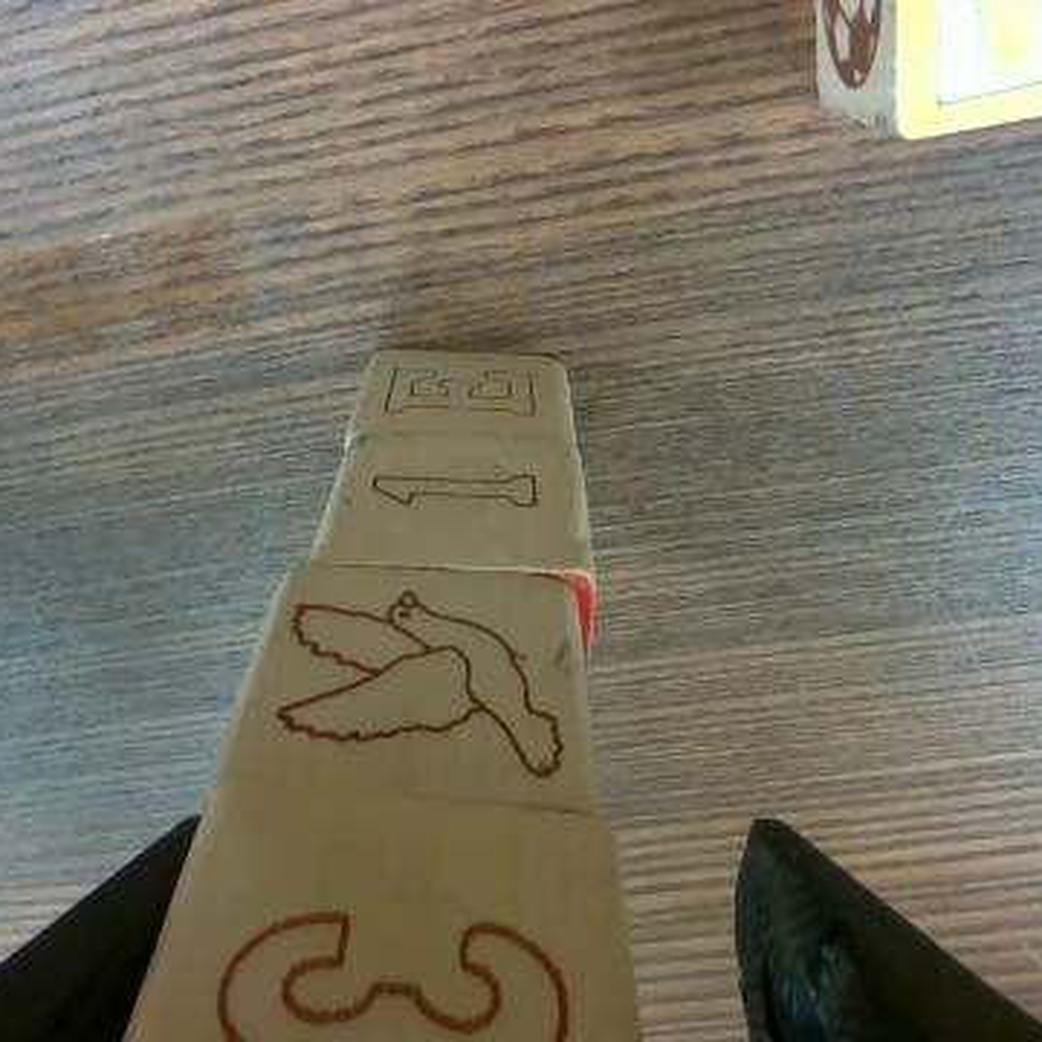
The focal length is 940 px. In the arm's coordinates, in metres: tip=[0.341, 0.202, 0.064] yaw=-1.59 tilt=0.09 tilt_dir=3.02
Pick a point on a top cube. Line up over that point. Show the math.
Top cube: pixel (412, 971)
Where the gripper would land: (492, 502)
Offset right in the picture ≈ -0.003 m
Offset up in the picture ≈ 0.024 m (measured in the arm's xy plane; from this camera angle, the point appears below the landing spot)
Picture right, in the arm's axes = (cos(yaw), sin(yaw)) = (cos(-1.59), sin(-1.59)) = (-0.019, -1.000)
Picture up, in the arm's axes = (-sin(yaw), cos(yaw)) = (1.000, -0.019)
Move = offset right × picture right + offset up × picture up = -0.003 × (-0.019, -1.000) + 0.024 × (1.000, -0.019) = (0.024, 0.003) m
New position = tip + move = (0.341, 0.202) + (0.024, 0.003) = (0.365, 0.205) m
Length of the move = √(0.024² + 0.003²) = 0.024 m
Lined up to begin with (within 0.02 m)? 0.024 ≥ 0.02, so no
